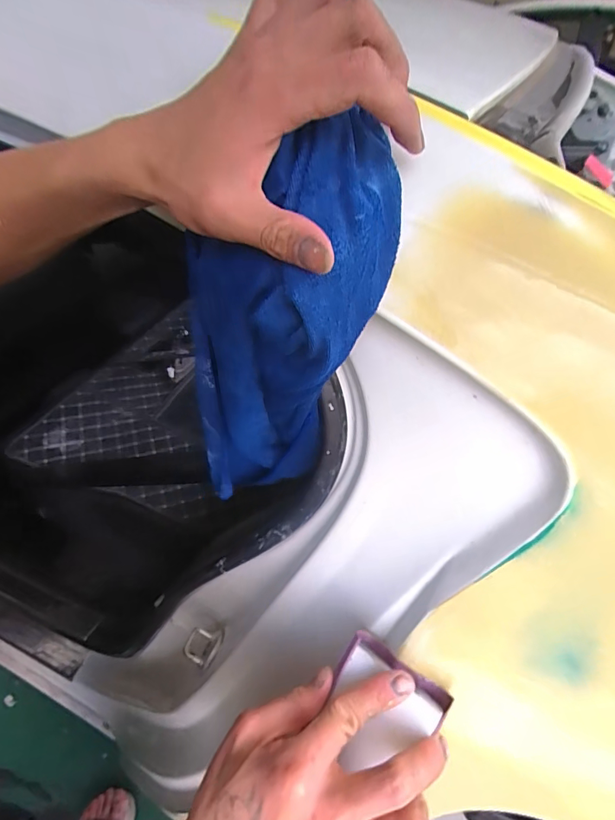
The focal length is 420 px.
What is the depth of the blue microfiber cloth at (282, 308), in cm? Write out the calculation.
Edges: (285, 135), (307, 471)
Real size ≈ 24.8 cm
Size in pixels = √((307 - 285)² + (471 - 135)²) = 337 px
Distance = focal length · real size / size in pixels = 420 · 24.8 / 337 = 30.9 cm
